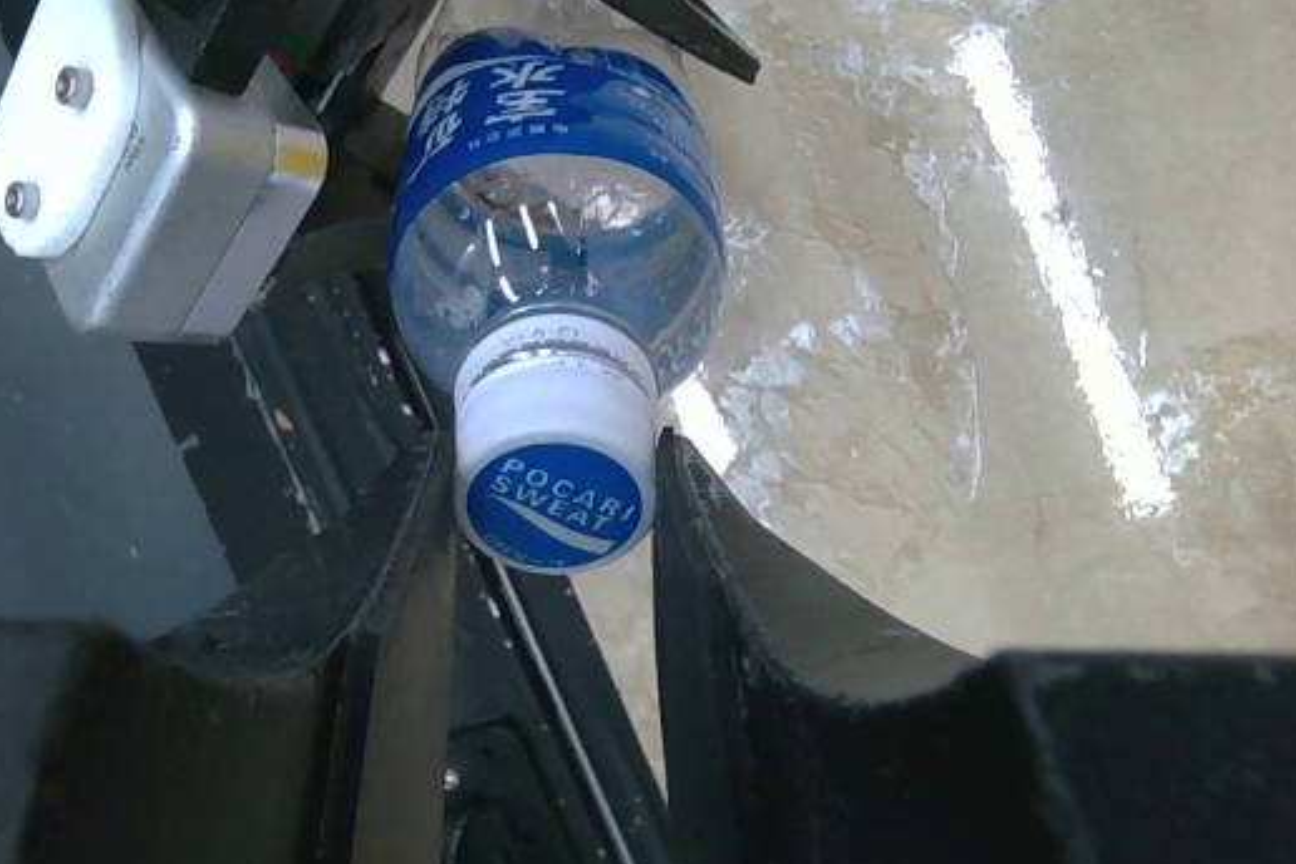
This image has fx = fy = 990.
the white-sided bottle cap at (556,393) breadth (inches)	1.1
estimated 3D distance, the white-sided bottle cap at (556,393) to the label at (551,506) (inches)	0.6
max dimension of the white-sided bottle cap at (556,393) (inches)	1.5
front-most of the label at (551,506), the labelled bottle at (556,229)	label
the labelled bottle at (556,229) grasp width (inches)	2.4
